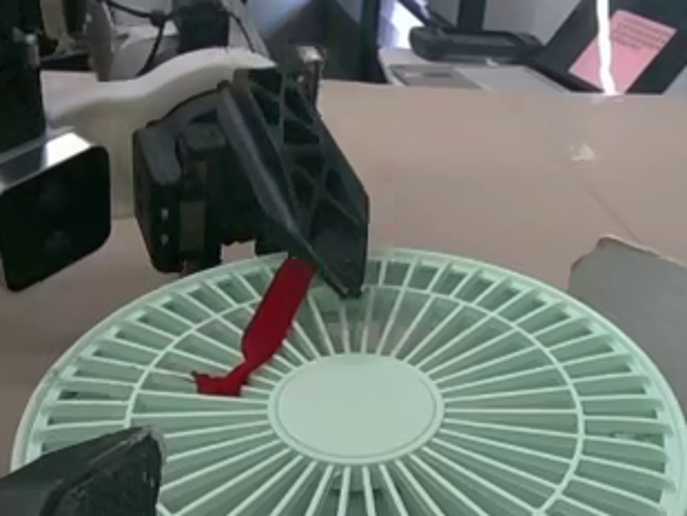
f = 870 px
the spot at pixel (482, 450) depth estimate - 7.0 in.
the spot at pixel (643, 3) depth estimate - 41.4 in.
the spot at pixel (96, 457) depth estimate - 3.3 in.
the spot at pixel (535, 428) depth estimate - 7.2 in.
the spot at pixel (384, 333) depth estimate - 8.6 in.
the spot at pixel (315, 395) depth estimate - 7.8 in.
